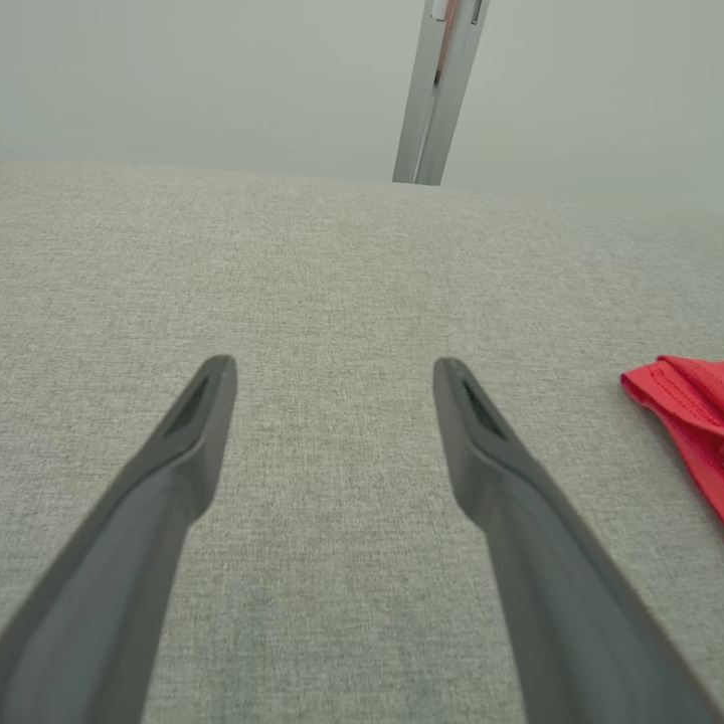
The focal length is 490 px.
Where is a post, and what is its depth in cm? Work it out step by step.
Pixel: (436, 91)
Opposite edges: (410, 83), (463, 96)
Size in pixels = √((463 − 410)² + (96 − 83)²) = 55 px
True size ≈ 7.6 cm
Distance from the camera = focal length × true size ÷ size in pixels = 490 × 7.6 ÷ 55 = 67.7 cm
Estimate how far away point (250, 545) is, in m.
0.166
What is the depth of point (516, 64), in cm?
64.5
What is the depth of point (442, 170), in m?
0.733
